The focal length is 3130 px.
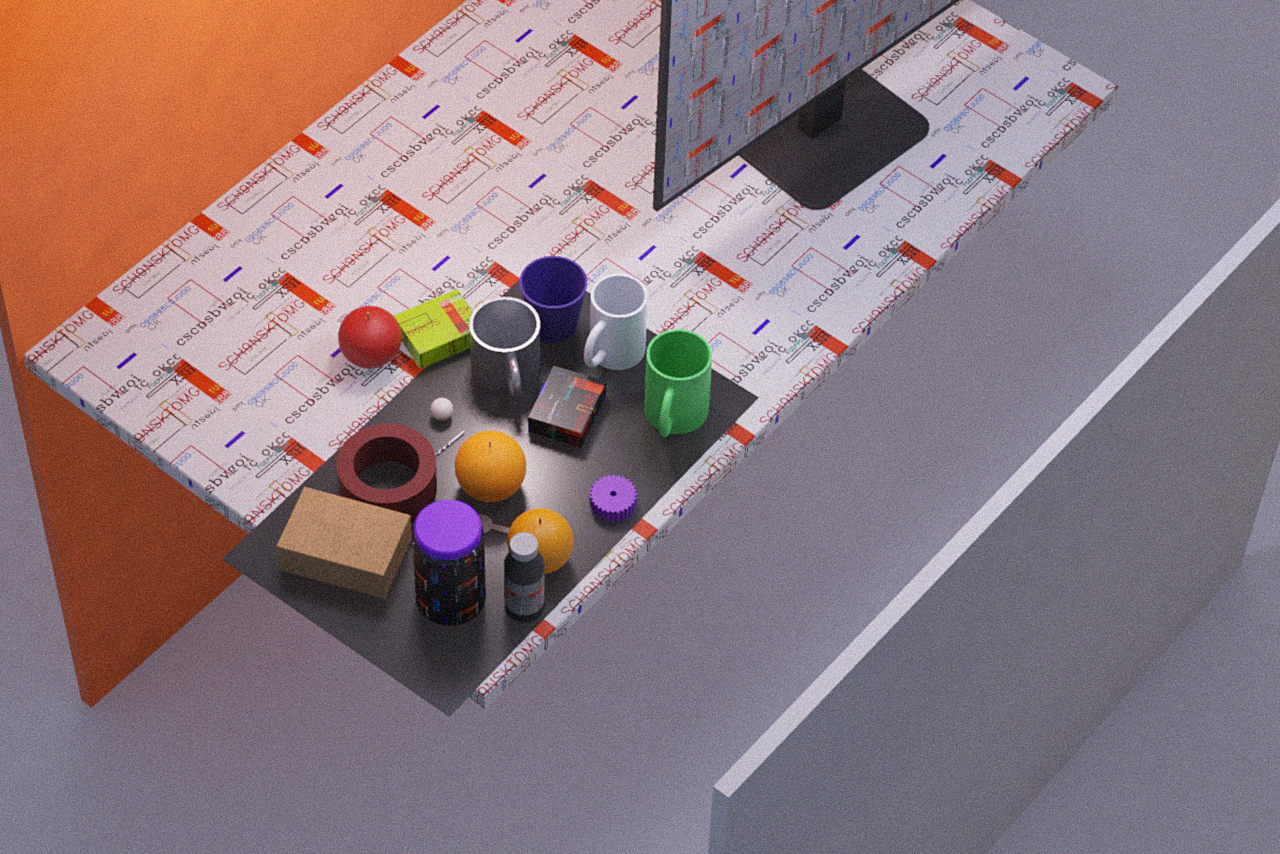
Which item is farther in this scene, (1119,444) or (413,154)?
(413,154)

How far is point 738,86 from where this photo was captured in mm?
3718

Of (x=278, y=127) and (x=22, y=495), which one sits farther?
(x=22, y=495)

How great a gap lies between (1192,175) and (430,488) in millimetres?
1862

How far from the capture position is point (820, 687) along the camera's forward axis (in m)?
3.263

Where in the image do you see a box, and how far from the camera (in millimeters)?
[436,328], 3730 millimeters

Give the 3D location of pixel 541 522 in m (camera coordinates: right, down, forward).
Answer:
(-0.110, 0.107, 3.512)

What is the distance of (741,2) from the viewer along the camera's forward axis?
3.602 m

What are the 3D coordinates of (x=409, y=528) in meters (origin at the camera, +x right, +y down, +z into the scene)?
(-0.262, 0.115, 3.554)

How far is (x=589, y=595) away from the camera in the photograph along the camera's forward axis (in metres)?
3.540

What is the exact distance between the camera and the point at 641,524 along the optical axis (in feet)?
11.811

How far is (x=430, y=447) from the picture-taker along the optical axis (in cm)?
359.8

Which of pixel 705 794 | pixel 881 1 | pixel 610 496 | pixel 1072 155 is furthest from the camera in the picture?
pixel 1072 155

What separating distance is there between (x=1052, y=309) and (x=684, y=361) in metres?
1.275

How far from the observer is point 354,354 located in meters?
3.686

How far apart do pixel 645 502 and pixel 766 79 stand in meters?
0.543

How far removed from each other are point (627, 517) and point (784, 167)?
573 millimetres

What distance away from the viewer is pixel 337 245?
151.36 inches
